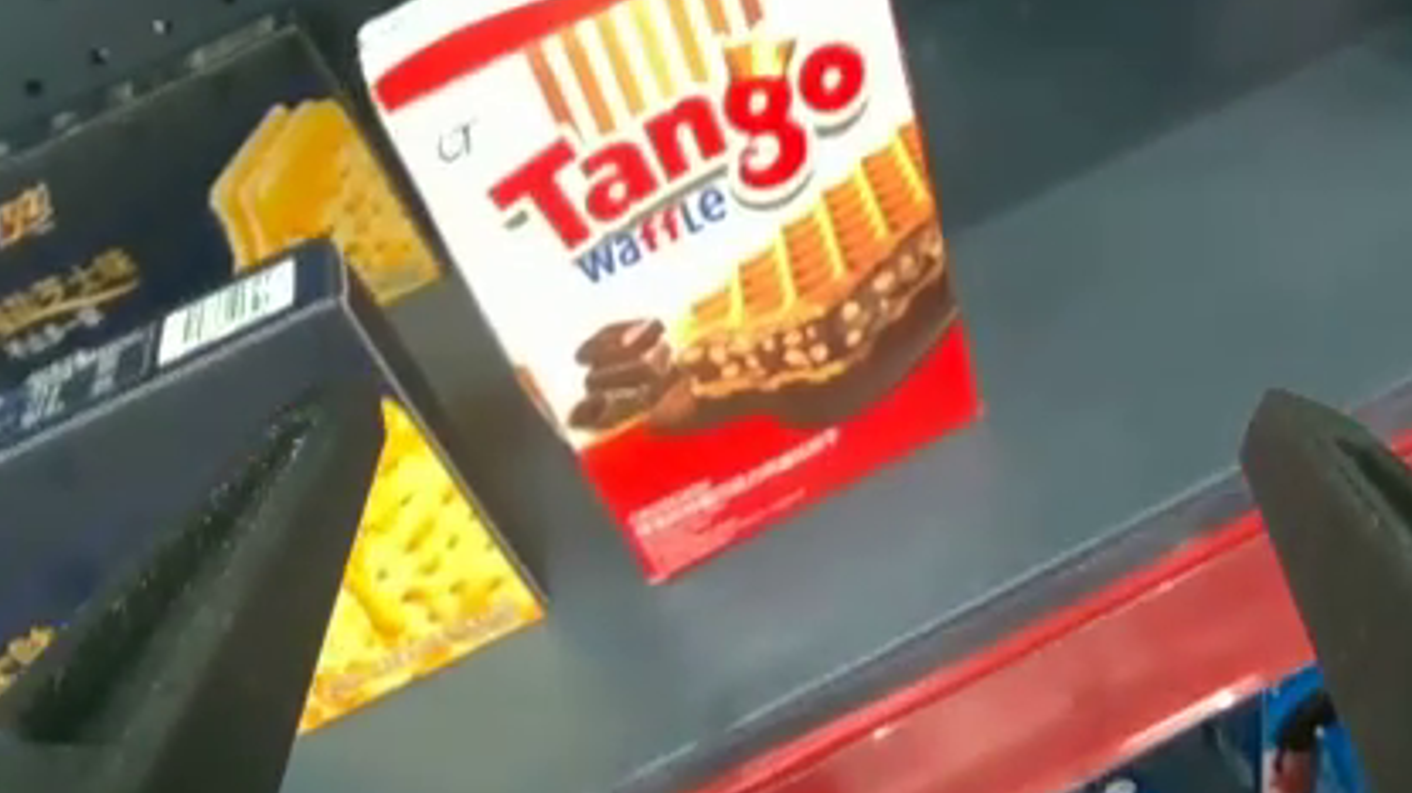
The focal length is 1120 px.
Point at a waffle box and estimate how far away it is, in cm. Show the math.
Position in the image: (644, 100)
Edge pixels: (487, 315), (910, 103)
Size in pixels = √((910 - 487)² + (315 - 103)²) = 473 px
Real size ≈ 9.8 cm
Depth = focal length × real size / size in pixels = 1120 × 9.8 / 473 = 23.2 cm
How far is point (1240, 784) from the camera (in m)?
0.626
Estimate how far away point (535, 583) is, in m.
0.287
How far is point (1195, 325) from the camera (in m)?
0.297
